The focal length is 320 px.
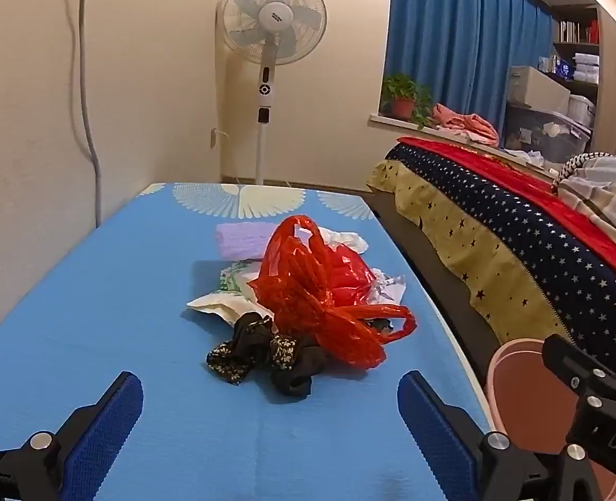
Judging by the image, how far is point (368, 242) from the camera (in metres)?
0.491

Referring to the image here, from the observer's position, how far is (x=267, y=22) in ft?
3.306

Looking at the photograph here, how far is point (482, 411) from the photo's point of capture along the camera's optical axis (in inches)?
8.70

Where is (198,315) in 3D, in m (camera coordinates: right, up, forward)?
(-0.106, -0.062, 0.293)

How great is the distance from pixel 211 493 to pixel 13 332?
9.64 inches

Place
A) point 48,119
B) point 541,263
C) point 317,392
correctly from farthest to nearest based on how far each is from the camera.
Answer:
1. point 541,263
2. point 48,119
3. point 317,392

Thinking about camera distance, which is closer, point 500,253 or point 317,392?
point 317,392

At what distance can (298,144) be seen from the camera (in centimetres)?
159.1

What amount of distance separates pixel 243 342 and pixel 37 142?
0.313 meters

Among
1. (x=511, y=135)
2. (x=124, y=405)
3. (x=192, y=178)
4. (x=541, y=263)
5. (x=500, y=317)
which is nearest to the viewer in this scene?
(x=124, y=405)

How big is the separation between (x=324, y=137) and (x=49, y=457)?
5.520 ft

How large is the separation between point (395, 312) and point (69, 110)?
434 mm

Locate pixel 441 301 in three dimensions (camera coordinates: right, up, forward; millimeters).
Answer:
(336, -118, 751)

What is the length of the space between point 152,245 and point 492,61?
277.2 cm

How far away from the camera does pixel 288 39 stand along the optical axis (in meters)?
1.120

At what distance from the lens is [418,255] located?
91.0 cm

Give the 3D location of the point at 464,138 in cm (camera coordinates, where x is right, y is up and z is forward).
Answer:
(91.2, 65.9, 162.5)

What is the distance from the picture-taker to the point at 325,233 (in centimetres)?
46.2

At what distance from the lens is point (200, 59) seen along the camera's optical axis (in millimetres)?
889

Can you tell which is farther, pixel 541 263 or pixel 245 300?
pixel 541 263

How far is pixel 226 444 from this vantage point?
0.587 feet

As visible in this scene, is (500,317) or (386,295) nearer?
(386,295)

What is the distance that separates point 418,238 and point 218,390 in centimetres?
81.6
